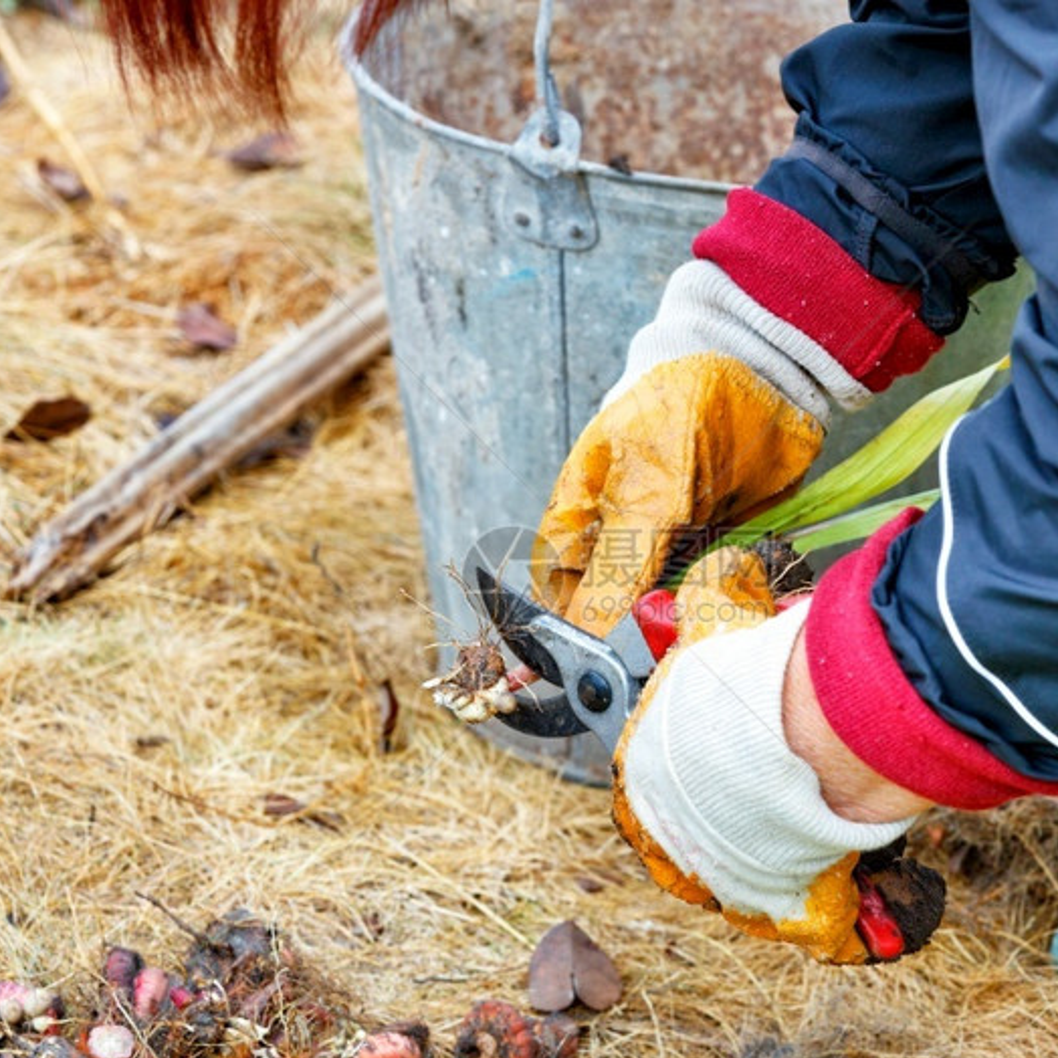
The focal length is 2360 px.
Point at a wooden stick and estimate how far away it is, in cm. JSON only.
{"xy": [202, 447], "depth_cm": 133.1}
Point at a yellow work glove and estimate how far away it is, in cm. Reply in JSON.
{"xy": [737, 774], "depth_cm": 77.9}
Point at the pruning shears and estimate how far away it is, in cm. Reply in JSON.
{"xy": [618, 695], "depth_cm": 83.4}
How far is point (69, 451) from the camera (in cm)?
136.7
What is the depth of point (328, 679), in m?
1.21
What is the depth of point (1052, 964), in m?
1.05
